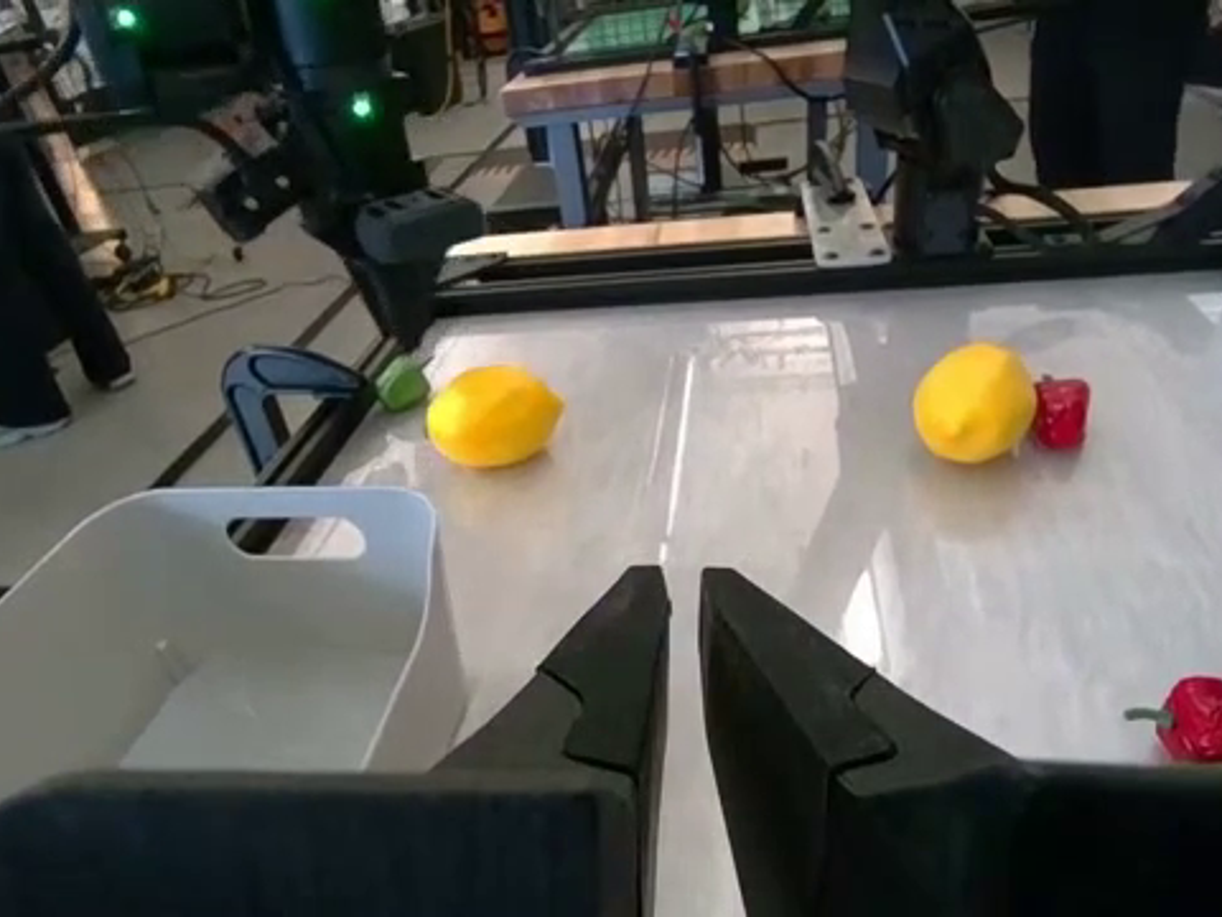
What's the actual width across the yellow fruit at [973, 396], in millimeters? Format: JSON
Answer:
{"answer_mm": 52}
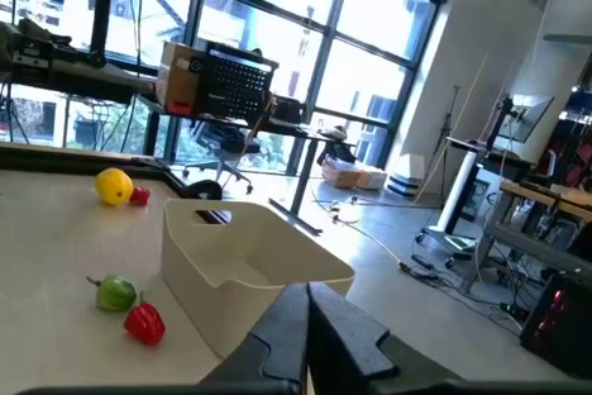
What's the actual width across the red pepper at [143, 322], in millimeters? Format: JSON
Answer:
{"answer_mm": 35}
